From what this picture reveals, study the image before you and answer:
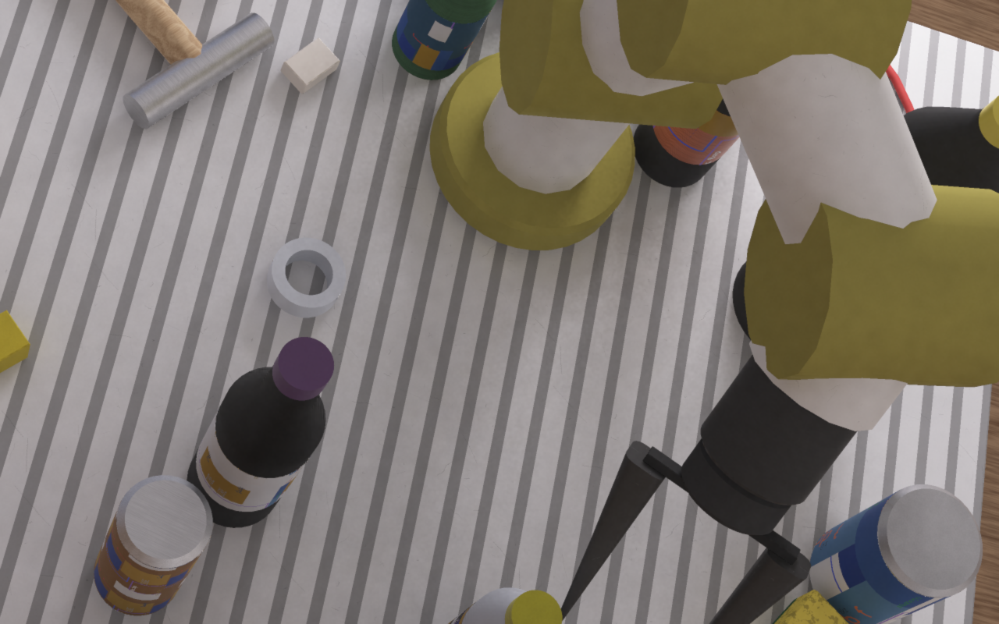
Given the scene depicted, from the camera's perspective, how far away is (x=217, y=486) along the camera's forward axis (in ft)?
3.797

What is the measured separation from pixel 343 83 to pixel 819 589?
0.476 metres

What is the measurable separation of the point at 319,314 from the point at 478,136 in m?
0.166

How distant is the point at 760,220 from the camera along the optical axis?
106.4 centimetres

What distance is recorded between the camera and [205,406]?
4.071ft

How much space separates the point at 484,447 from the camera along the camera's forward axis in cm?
128.6

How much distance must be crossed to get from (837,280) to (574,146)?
0.320 m

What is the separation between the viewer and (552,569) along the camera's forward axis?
1.270 m

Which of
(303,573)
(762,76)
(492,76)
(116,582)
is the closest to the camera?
(762,76)

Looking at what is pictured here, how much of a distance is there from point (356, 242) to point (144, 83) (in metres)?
0.175

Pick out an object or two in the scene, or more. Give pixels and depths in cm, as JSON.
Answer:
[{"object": "block", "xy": [310, 65], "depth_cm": 133.3}, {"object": "hammer", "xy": [187, 58], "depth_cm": 129.7}]

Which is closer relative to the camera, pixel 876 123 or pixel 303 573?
pixel 876 123

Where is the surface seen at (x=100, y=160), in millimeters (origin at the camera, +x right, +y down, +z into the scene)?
(-263, -100, 1279)

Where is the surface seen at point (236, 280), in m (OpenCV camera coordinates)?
(-0.173, -0.021, 1.277)

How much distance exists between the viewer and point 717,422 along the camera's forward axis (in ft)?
3.535

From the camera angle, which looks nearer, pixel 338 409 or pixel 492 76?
pixel 338 409

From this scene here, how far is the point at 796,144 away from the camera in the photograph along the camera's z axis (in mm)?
985

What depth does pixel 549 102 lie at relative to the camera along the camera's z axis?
1170mm
